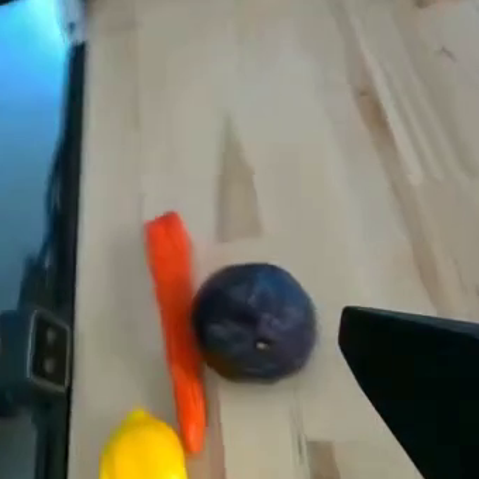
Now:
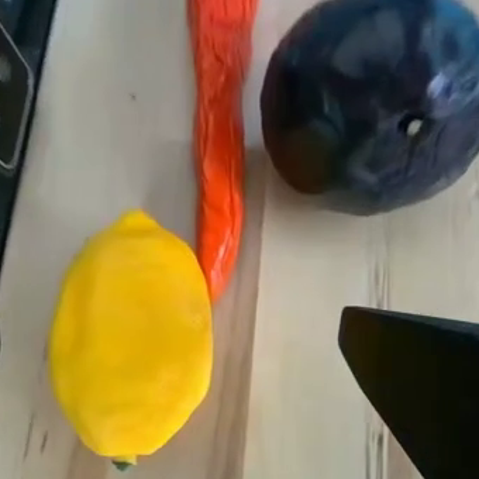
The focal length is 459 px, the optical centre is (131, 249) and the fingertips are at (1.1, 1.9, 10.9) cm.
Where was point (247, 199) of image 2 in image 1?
[205, 384]
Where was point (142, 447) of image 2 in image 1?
out of view
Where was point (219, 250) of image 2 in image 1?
[192, 423]
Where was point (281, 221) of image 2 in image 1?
[229, 395]
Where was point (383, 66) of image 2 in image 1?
[238, 314]
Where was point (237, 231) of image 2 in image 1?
[201, 408]
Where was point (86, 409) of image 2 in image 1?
out of view
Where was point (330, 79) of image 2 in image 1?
[215, 323]
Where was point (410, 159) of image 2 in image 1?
[270, 359]
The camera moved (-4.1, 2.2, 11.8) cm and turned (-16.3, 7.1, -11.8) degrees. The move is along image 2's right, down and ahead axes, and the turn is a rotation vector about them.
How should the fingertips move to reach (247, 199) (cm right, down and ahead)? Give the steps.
Same point in image 1: (205, 384)
Lens distortion: small
Corrected for the turn = (205, 384) rotated by (16.3, -7.1, 11.8) degrees = (131, 256)
Disparity in x = 131 − 247 = -116 px
Pixels from centre = 131 − 131 = 0 px
Depth = (focal length × move right − pixels from centre × move ahead) ÷ disparity = (459 × (-4.1) − 0 × 11.8) ÷ (-116) = (-1881.9 − 0) ÷ (-116) = -1881.9 ÷ (-116) = 16.2 cm
Right of the camera = (x − centre x) × depth ÷ focal length = (247 − 131) × 16.2 ÷ 459 = 4.1 cm
Down from the camera = (y − centre y) × depth ÷ focal length = (199 − 249) × 16.2 ÷ 459 = -1.8 cm
Offset = (right, down, depth) − fingertips = (4.1, -1.8, 16.2) − (1.1, 1.9, 10.9) = (3.0, -3.7, 5.3) cm
Is that point where the fingertips would close? no
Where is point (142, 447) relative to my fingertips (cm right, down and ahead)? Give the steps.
Same point in image 1: out of view, so can't triangulate
Depth ≈ 12.2 cm
Right of the camera = (x − centre x) × depth ÷ focal length = (142 − 131) × 12.2 ÷ 459 = 0.3 cm
Down from the camera = (y − centre y) × depth ÷ focal length = (447 − 249) × 12.2 ÷ 459 = 5.3 cm
Offset = (right, down, depth) − fingertips = (0.3, 5.3, 12.2) − (1.1, 1.9, 10.9) = (-0.8, 3.4, 1.3) cm
Is that point where the fingertips would close? no
